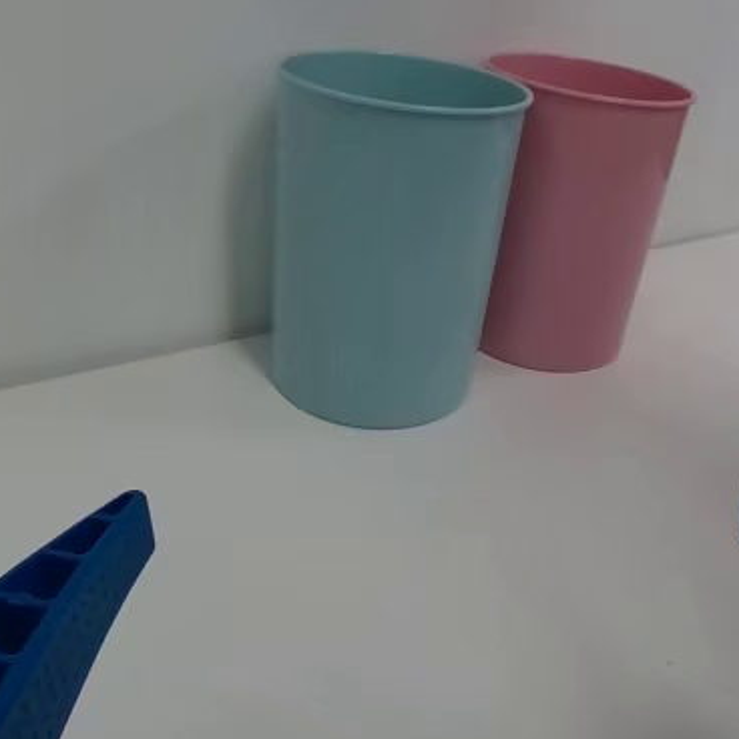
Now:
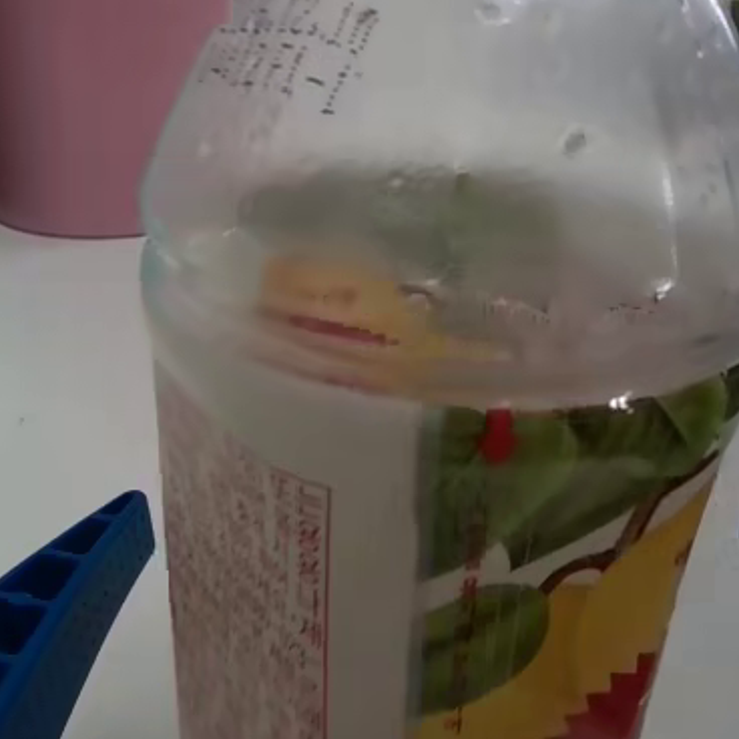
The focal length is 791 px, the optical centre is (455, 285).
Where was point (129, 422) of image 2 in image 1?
[605, 549]
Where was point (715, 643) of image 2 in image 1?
out of view
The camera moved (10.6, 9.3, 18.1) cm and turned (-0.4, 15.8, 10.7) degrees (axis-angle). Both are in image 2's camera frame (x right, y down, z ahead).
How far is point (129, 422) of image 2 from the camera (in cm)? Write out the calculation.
Same point in image 1: (605, 549)
Lens distortion: small
Corrected for the turn = (605, 549) rotated by (0.4, -15.8, -10.7) degrees = (431, 526)
Parallax in x = 431 - 129 = 302 px
Pixels from centre = 431 - 455 = -24 px
Depth = (focal length × move right - pixels from centre × move ahead) / parallax = (791 × 10.6 - (-24) × 18.1) / 302 = (8384.6 - (-434.4)) / 302 = 8819 / 302 = 29.2 cm
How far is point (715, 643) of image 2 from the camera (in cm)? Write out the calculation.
Same point in image 1: out of view, so can't triangulate
Depth by eye ≈ 22.1 cm
